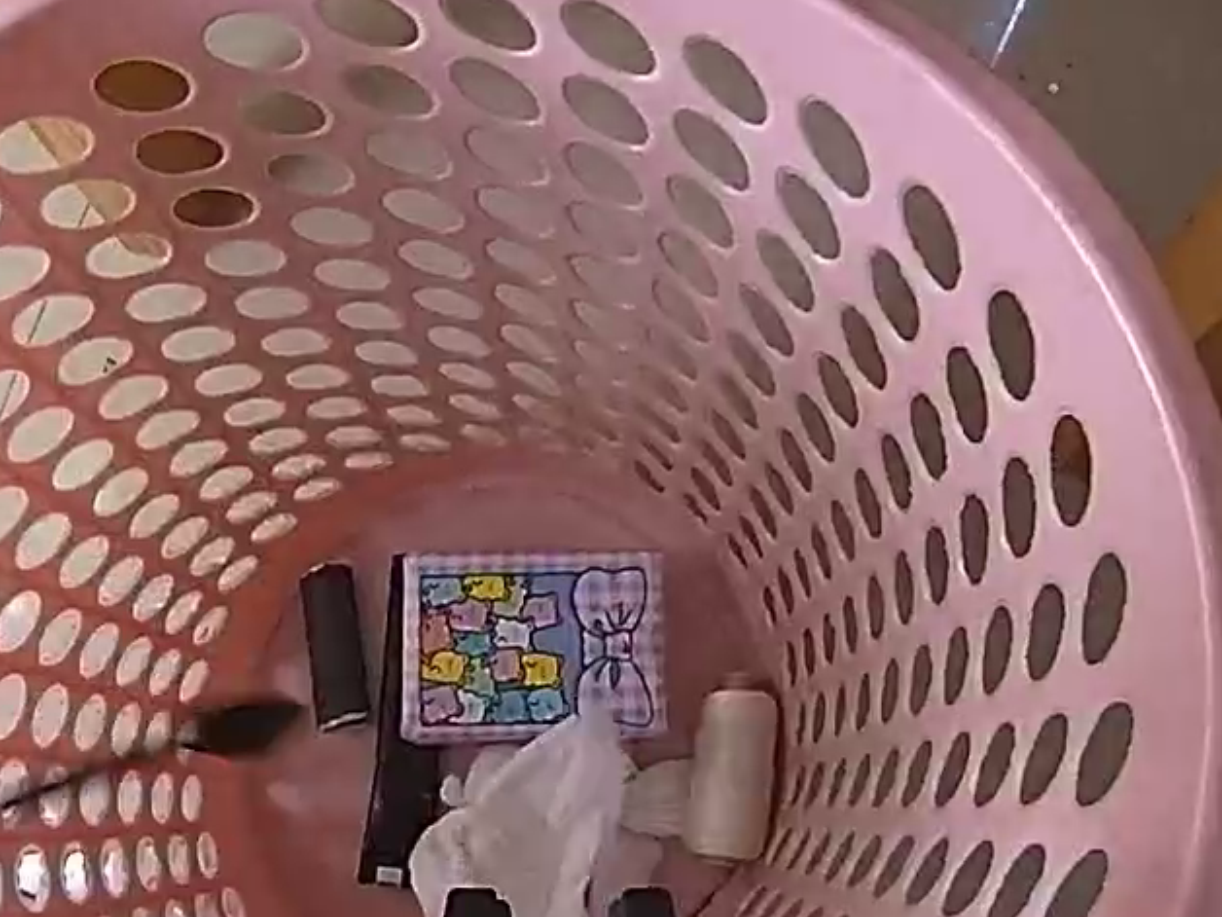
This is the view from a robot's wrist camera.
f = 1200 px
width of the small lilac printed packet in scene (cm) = 5
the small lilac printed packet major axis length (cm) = 7
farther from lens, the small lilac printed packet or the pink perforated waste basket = small lilac printed packet
